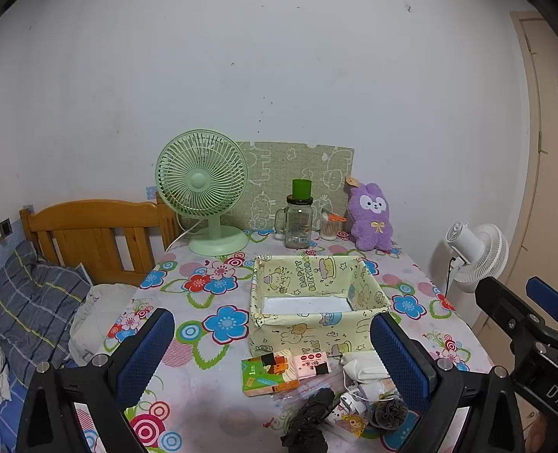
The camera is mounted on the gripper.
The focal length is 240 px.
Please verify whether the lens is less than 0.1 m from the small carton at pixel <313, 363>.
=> No.
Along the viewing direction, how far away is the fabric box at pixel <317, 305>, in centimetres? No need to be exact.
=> I'd say 42 cm.
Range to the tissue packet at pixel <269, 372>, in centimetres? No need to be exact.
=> 26 cm, roughly.
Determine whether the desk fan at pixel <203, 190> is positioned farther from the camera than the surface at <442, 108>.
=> No.
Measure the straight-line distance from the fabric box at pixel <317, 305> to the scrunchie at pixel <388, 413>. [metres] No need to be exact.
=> I get 0.25 m.
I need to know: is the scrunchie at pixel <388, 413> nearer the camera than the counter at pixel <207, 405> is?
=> Yes.
